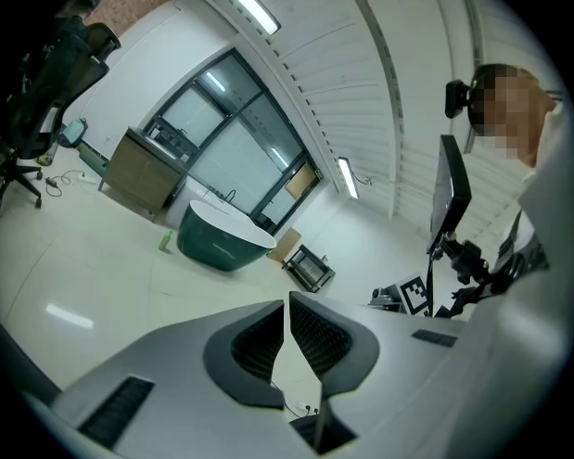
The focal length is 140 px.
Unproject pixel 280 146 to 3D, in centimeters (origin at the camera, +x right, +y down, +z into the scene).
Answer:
(-13.3, -173.9, 265.1)

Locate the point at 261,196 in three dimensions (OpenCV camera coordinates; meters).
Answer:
(-0.553, -0.739, 3.015)

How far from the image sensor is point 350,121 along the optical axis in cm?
179.8

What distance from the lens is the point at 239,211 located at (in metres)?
2.768

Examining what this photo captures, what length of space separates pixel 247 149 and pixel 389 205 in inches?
121.57

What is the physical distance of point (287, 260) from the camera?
3.898 meters

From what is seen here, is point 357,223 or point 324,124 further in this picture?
point 357,223

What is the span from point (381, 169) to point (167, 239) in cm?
330.2

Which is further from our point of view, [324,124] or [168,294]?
[324,124]

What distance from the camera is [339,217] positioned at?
372.3 cm

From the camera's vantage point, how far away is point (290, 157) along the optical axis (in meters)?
2.916

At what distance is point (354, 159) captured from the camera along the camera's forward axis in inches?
99.03

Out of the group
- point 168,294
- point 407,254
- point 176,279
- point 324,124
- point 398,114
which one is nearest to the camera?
point 168,294

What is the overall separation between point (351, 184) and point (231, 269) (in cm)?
262.7

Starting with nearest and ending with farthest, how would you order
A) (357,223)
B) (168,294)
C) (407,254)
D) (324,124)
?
(168,294), (324,124), (407,254), (357,223)

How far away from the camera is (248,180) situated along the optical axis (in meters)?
2.650

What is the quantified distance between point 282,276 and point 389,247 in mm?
2560

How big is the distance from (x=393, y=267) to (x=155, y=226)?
412.2 centimetres

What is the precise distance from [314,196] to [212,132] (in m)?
2.672

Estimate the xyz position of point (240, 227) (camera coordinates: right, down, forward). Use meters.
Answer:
(-0.694, -0.026, 2.039)

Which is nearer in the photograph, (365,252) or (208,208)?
(208,208)

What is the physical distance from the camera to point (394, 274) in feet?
8.279

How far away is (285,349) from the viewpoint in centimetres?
115.5
